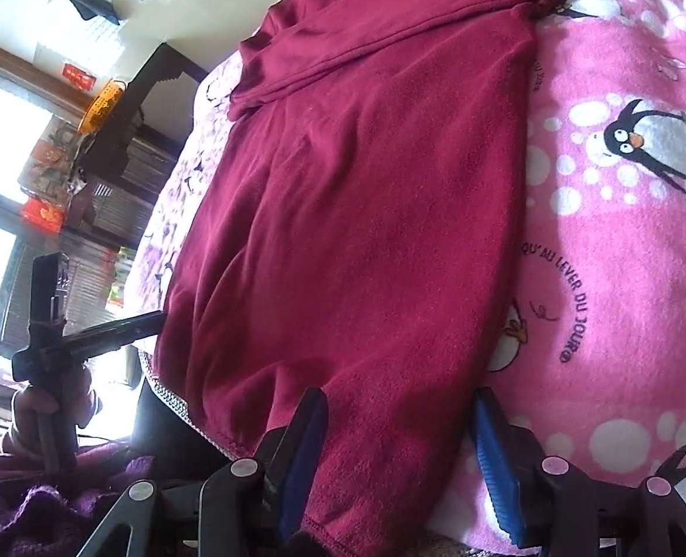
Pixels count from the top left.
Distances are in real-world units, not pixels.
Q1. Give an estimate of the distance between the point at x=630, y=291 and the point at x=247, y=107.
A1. The vector from the point at x=630, y=291 to the point at x=247, y=107 has a length of 0.416 metres.

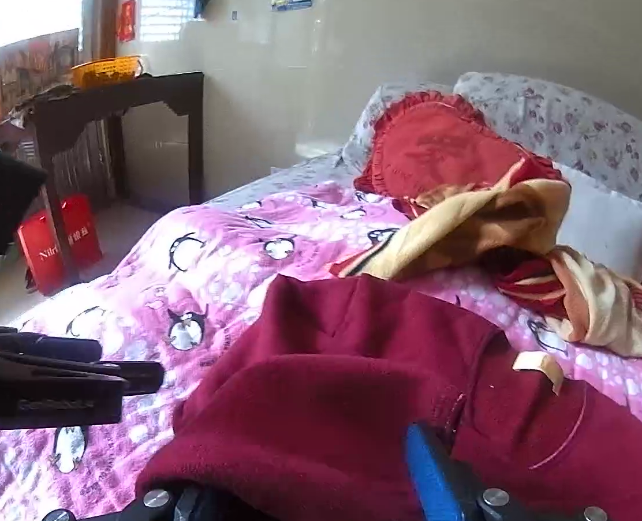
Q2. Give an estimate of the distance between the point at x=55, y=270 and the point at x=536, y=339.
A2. The vector from the point at x=55, y=270 to the point at x=536, y=339 has a length of 1.606 metres.

